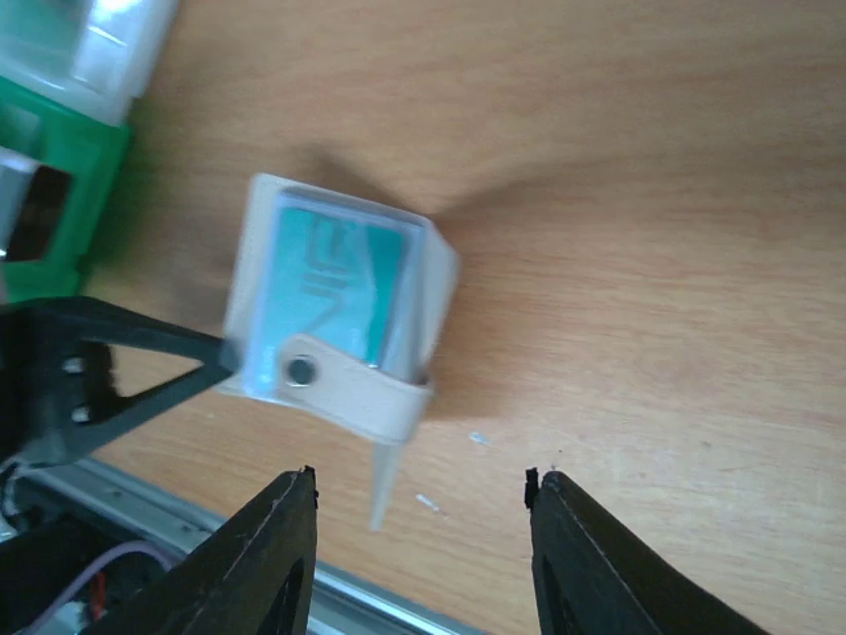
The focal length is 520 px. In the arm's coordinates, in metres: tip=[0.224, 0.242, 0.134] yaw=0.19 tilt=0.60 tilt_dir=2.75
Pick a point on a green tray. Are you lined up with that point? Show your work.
Green tray: at (69, 142)
Where the gripper would land if it went straight down: (583, 363)
Gap right in the picture ≈ -0.270 m
Gap up in the picture ≈ 0.102 m
Picture right, in the arm's axes = (cos(yaw), sin(yaw)) = (cos(0.19), sin(0.19)) = (0.982, 0.189)
Picture up, in the arm's axes = (-sin(yaw), cos(yaw)) = (-0.189, 0.982)
Move = gap right × picture right + gap up × picture up = -0.270 × (0.982, 0.189) + 0.102 × (-0.189, 0.982) = (-0.284, 0.049) m
Goal = tip + move = (0.224, 0.242) + (-0.284, 0.049) = (-0.060, 0.291) m
Length of the move = √((-0.284)² + 0.049²) = 0.288 m
Lined up (within 0.02 m)? 0.288 ≥ 0.02, so no
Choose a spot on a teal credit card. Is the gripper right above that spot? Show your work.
Teal credit card: at (333, 271)
Where the gripper would land if it went straight down: (583, 363)
Gap right in the picture ≈ -0.097 m
Gap up in the picture ≈ 0.035 m
Picture right, in the arm's axes = (cos(yaw), sin(yaw)) = (cos(0.19), sin(0.19)) = (0.982, 0.189)
Picture up, in the arm's axes = (-sin(yaw), cos(yaw)) = (-0.189, 0.982)
Move = gap right × picture right + gap up × picture up = -0.097 × (0.982, 0.189) + 0.035 × (-0.189, 0.982) = (-0.102, 0.016) m
Goal = tip + move = (0.224, 0.242) + (-0.102, 0.016) = (0.122, 0.258) m
Length of the move = √((-0.102)² + 0.016²) = 0.103 m
Lined up (within 0.02 m)? 0.103 ≥ 0.02, so no
